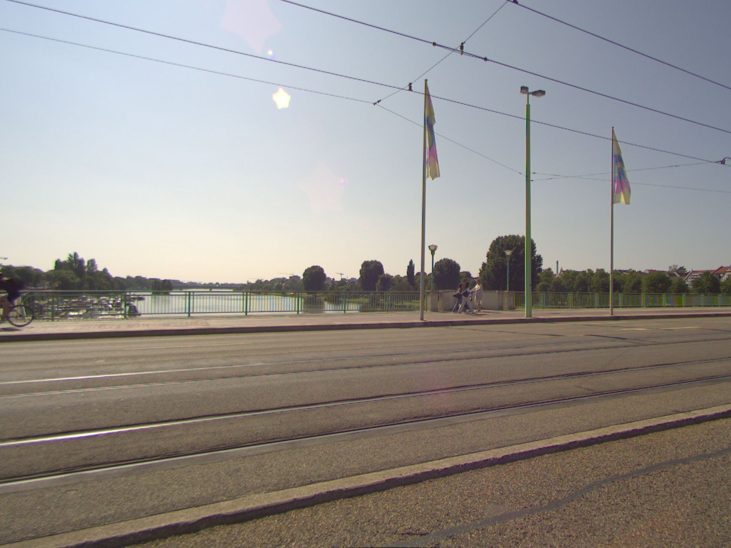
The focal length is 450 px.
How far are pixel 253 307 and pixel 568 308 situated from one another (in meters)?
16.9

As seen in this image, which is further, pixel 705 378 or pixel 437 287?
pixel 437 287

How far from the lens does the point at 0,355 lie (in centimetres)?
975

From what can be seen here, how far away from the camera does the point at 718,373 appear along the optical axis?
22.2ft

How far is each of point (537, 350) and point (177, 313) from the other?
15287 mm

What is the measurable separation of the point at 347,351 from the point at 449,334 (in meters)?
5.12

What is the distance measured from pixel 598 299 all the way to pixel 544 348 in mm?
24129

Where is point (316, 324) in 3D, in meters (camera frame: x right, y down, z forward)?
(-1.78, 1.79, 16.63)

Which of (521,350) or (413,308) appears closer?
(521,350)

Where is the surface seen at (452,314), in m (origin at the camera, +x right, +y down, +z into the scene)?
(3.87, 1.73, 19.84)

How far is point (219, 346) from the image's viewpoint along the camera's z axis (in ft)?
34.5

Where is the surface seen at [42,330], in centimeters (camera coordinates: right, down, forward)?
(-917, 155, 1345)

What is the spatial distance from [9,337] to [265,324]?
6.89 metres

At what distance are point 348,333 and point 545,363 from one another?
7337mm

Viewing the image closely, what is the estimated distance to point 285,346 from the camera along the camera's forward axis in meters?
10.7

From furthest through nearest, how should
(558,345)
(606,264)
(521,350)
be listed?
(606,264) > (558,345) > (521,350)

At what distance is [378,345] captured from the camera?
9.67 metres

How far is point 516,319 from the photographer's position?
777 inches

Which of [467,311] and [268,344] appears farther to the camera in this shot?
[467,311]

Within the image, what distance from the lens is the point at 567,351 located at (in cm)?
889

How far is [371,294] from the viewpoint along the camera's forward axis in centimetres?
2322

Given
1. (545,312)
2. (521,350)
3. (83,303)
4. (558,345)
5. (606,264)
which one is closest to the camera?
(521,350)

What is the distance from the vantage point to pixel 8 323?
14.9m
